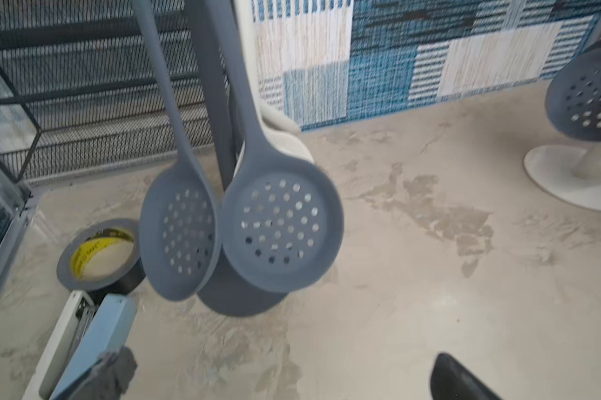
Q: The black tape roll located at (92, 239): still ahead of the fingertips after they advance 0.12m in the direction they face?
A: Yes.
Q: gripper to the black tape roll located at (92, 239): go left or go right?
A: Confirmed: left.
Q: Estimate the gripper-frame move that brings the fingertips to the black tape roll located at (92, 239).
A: It's 0.252m left, 0.161m down and 0.290m forward in the gripper's frame.
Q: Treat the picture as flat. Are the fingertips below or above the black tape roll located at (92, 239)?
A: In the picture, the fingertips are below the black tape roll located at (92, 239).
